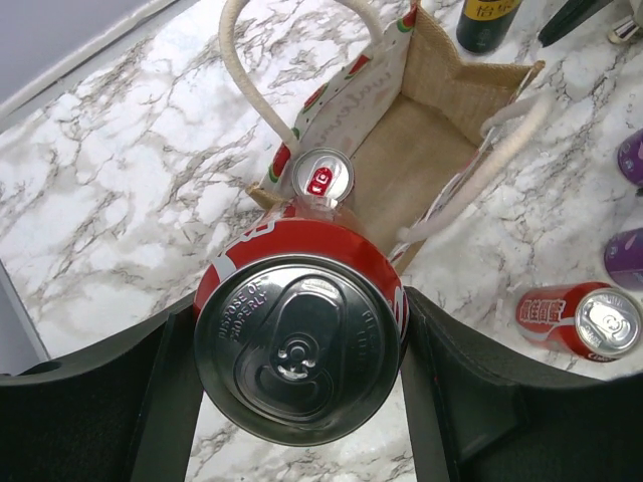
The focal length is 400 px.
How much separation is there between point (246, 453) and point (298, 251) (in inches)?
15.63

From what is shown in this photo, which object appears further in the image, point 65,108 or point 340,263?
point 65,108

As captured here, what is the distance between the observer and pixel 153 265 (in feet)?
1.530

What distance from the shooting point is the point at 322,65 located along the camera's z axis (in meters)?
0.487

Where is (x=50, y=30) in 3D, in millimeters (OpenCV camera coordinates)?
(-345, -271, 489)

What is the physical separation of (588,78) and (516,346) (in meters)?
0.321

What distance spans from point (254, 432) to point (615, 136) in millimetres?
511

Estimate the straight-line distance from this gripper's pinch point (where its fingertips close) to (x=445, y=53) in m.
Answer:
0.272

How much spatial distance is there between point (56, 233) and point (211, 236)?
0.201m

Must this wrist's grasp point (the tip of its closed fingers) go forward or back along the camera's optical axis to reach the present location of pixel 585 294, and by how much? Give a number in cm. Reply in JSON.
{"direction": "forward", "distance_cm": 16.2}

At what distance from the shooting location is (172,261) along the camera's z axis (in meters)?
0.465

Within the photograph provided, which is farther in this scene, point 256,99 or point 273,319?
point 256,99

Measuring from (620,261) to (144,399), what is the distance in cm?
45.0

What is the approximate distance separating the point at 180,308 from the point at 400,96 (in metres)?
0.421

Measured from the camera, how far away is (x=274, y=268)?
105 millimetres

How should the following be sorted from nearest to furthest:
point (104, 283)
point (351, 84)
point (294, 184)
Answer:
1. point (294, 184)
2. point (351, 84)
3. point (104, 283)

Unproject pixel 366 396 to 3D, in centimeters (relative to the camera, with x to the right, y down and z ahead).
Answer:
(1.1, 4.2, 11.0)

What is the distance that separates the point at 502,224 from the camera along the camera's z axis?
437 mm

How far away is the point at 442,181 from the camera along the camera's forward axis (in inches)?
17.63

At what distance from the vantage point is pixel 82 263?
47.5 centimetres

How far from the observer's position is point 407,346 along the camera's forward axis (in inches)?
4.77

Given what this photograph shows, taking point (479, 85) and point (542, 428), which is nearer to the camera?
point (542, 428)

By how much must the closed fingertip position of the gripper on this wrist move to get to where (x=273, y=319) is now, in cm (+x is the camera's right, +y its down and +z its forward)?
(-0.6, 0.1, -4.4)

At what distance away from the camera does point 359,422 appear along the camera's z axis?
0.112 meters

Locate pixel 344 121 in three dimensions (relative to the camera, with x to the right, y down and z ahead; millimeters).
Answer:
(19, -127, 400)

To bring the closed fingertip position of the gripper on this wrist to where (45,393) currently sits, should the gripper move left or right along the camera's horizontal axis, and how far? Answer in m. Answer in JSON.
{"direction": "left", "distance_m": 0.031}

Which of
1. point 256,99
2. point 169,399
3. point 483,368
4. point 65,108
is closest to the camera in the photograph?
point 483,368
